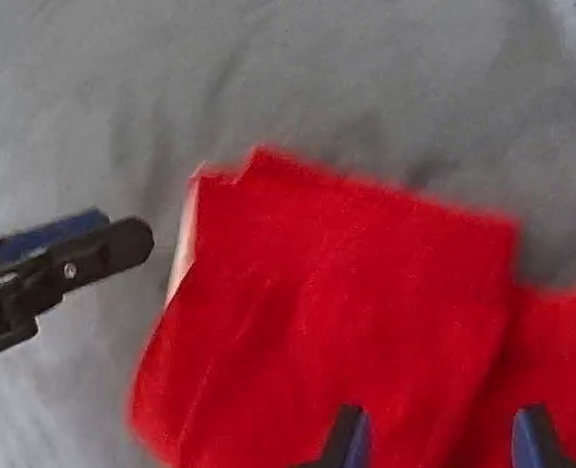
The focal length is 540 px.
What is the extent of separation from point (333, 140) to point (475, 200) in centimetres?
6.9

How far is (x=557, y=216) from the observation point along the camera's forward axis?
15.2cm

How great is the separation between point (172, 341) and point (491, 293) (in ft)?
0.445

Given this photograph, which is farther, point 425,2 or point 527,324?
point 425,2

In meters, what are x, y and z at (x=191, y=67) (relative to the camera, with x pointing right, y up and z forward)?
(-0.058, 0.093, 0.296)

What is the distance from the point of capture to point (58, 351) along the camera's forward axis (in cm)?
34.3

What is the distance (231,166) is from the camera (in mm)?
256

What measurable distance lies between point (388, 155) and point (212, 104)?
0.116m

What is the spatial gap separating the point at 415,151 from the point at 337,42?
0.071 m

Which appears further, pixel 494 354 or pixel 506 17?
pixel 506 17

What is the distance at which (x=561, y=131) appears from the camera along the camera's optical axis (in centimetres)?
15.5

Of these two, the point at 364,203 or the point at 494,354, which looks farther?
the point at 364,203

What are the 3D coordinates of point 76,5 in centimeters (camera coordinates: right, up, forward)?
(-20.8, 20.7, 44.6)

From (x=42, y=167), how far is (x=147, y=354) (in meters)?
0.243

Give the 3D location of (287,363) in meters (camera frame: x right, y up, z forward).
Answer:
(-0.001, -0.046, 0.190)

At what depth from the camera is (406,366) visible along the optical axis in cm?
15.3

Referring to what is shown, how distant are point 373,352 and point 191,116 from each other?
0.177m

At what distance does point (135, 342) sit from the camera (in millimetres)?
285

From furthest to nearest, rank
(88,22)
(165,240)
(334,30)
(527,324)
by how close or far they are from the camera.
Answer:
(88,22), (165,240), (334,30), (527,324)

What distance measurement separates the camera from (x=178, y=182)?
28.1 cm

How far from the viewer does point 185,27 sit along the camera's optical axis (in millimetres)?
312

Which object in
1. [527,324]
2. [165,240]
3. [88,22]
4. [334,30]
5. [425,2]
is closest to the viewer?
[527,324]

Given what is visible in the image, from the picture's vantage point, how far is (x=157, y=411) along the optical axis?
0.741ft
